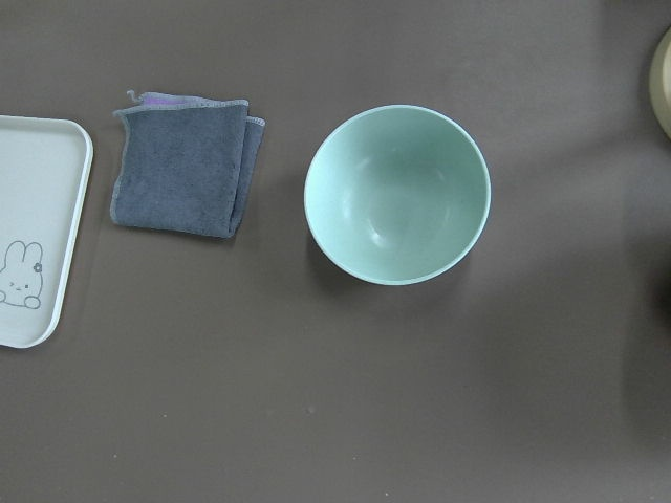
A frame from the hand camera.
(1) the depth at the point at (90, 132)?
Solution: 48.1 centimeters
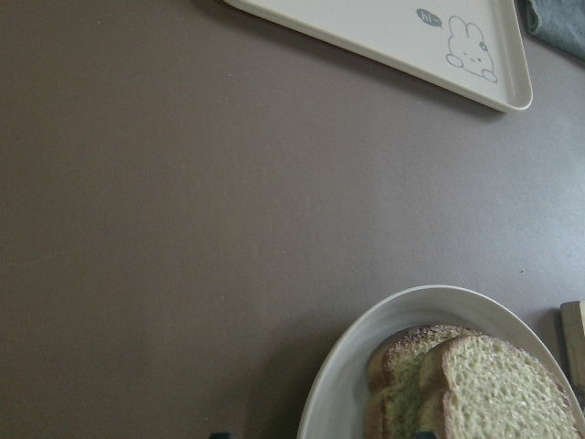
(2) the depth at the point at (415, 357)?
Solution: 22.7 centimeters
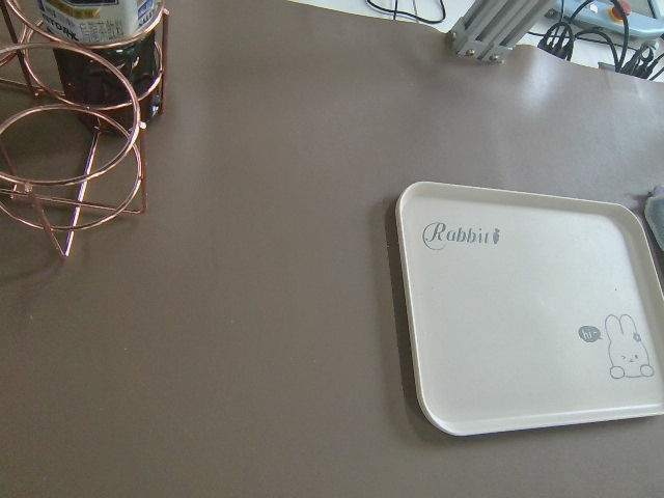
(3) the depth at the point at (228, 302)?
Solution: 35.7 centimeters
